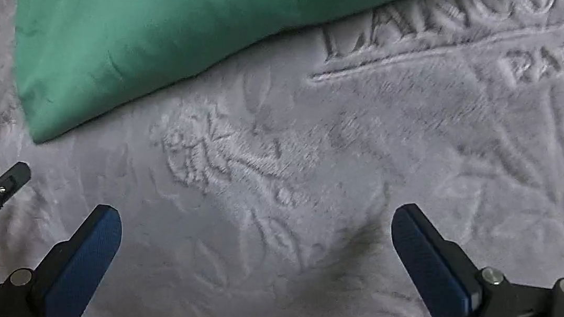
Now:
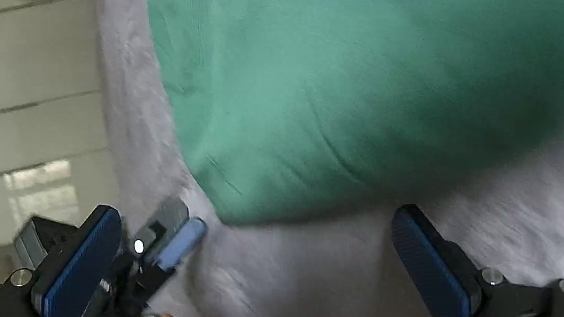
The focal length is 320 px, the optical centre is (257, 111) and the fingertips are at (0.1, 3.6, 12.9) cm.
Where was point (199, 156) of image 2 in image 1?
[28, 82]
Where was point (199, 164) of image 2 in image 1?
[27, 88]
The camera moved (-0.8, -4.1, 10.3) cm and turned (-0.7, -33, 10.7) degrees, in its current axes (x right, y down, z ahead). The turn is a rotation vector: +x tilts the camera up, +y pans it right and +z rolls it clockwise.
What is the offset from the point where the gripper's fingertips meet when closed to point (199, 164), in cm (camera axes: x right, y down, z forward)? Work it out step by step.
Match in image 1: (27, 88)
Lens distortion: noticeable, but triangulation still works here
With the camera's turn undone = (27, 88) rotated by (0.7, 33, -10.7) degrees = (240, 108)
Disparity in y = 108 − 164 = -56 px
Pixels from centre = 108 − 111 = -3 px
Depth = (focal length × move down − pixels from centre × move ahead) ÷ disparity = (320 × (-4.1) − (-3) × 10.3) ÷ (-56) = (-1312 − (-30.9)) ÷ (-56) = -1281.1 ÷ (-56) = 22.9 cm
Right of the camera = (x − centre x) × depth ÷ focal length = (199 − 257) × 22.9 ÷ 320 = -4.2 cm
Down from the camera = (y − centre y) × depth ÷ focal length = (164 − 111) × 22.9 ÷ 320 = 3.8 cm
From the fingertips = (right, down, depth) − fingertips = (-4.2, 3.8, 22.9) − (0.1, 3.6, 12.9) = (-4.3, 0.2, 10.0) cm
Would the fingertips close on that exact spot? no
